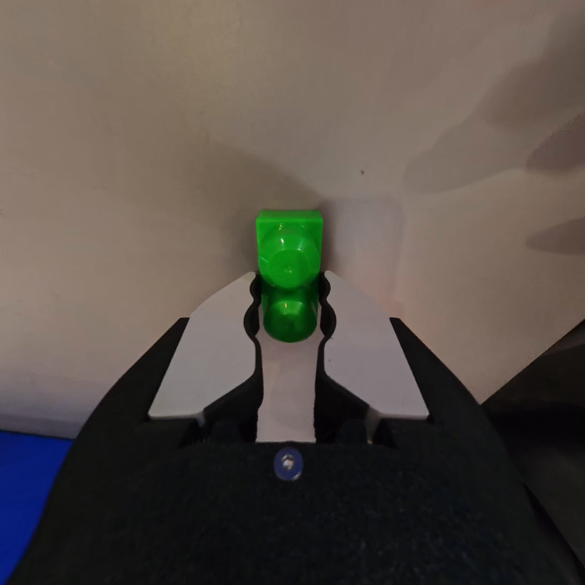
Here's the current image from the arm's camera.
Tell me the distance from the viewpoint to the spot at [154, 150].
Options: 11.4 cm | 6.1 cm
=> 11.4 cm
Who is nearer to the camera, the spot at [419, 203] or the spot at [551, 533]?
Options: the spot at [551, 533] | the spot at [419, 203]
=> the spot at [419, 203]
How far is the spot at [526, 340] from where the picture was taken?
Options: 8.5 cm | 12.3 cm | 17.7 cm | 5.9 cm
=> 17.7 cm
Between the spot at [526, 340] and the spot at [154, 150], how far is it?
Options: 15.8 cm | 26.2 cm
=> 26.2 cm
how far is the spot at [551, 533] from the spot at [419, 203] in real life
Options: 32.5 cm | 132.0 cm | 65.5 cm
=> 32.5 cm
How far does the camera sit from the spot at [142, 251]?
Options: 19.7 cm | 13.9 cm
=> 13.9 cm
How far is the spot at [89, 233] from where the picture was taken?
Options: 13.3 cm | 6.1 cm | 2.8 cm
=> 13.3 cm
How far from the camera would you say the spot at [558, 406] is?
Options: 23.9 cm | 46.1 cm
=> 23.9 cm
